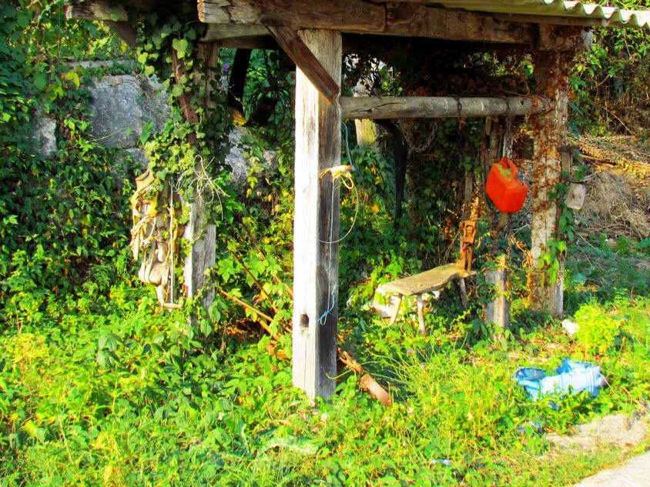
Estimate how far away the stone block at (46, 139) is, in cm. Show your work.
Edge pixels: (44, 116), (45, 156)
True size ≈ 39.0 cm
Apparent size = √((45 - 44)² + (156 - 116)²) = 40 px
Focal length ≈ 670 px
Depth = focal length · true size / apparent size = 670 · 39.0 / 40 = 653.2 cm
